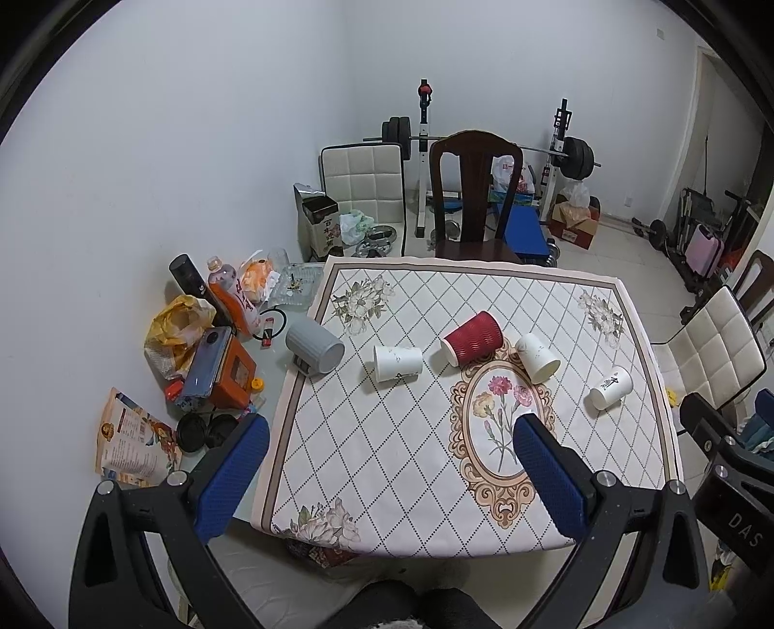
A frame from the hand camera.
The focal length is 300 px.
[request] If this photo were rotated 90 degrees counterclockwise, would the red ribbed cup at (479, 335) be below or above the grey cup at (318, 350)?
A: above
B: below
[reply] A
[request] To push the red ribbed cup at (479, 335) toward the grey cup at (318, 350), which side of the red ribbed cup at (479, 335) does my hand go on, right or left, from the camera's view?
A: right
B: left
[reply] A
